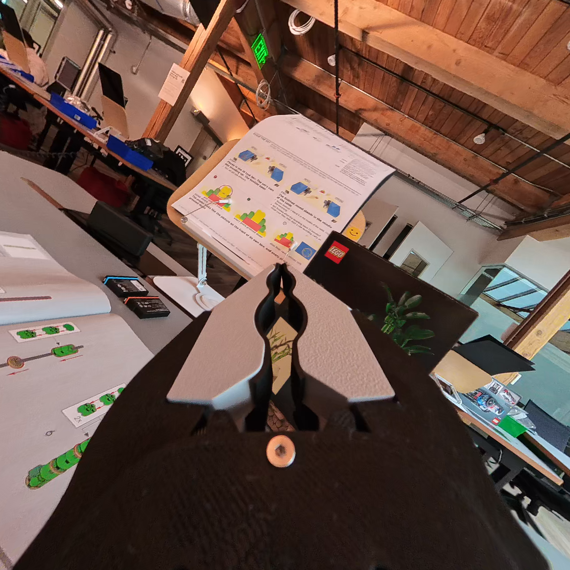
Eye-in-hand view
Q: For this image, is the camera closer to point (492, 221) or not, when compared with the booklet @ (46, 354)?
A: No.
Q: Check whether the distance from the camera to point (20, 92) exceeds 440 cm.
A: No.
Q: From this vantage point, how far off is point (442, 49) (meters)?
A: The depth is 2.364 m.
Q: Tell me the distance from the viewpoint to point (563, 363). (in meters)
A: I'd estimate 3.420 m.
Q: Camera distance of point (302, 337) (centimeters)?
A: 8.3 cm or so.
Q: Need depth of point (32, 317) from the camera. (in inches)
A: 9.5 in from the camera.
